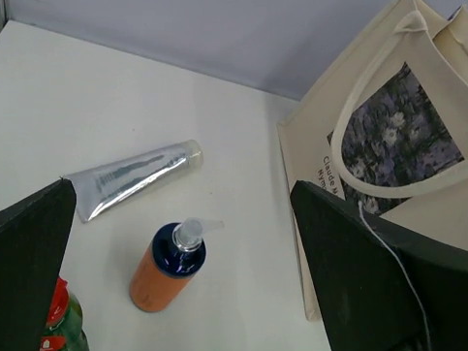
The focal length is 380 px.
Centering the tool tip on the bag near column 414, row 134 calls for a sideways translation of 0.271 metres to the right.
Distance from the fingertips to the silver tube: 0.392 metres.
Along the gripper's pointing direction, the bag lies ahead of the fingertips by 0.221 metres.
